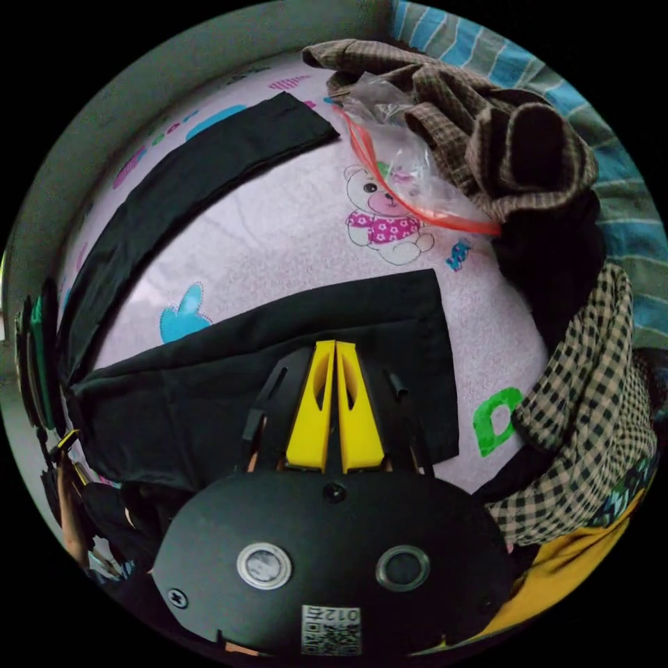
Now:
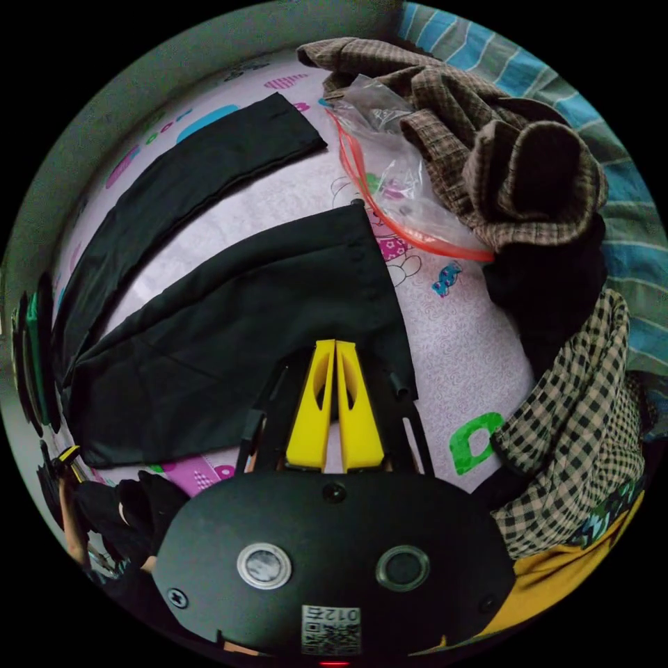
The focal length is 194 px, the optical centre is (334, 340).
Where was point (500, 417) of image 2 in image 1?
[519, 393]
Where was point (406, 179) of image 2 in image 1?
[414, 165]
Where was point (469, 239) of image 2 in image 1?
[477, 214]
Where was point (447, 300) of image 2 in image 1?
[460, 274]
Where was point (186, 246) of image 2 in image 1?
[204, 229]
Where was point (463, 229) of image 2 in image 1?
[471, 205]
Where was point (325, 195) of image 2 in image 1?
[338, 180]
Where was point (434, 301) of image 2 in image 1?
[449, 275]
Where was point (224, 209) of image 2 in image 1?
[243, 193]
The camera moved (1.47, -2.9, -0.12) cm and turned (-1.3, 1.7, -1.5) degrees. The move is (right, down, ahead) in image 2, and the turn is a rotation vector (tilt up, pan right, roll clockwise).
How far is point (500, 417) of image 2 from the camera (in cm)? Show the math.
Same point in image 1: (519, 393)
Lens distortion: too large to triangulate
Depth ≈ 18.1 cm
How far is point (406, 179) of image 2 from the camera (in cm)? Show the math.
Same point in image 1: (414, 165)
Lens distortion: too large to triangulate
Depth ≈ 15.8 cm
